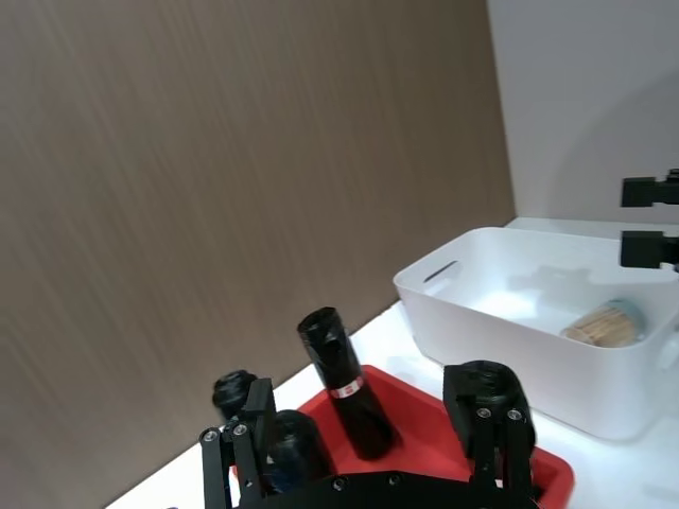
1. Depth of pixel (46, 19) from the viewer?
Around 16 inches
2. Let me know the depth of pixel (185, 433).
Around 21 inches
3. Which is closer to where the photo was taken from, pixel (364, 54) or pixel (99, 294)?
Pixel (99, 294)
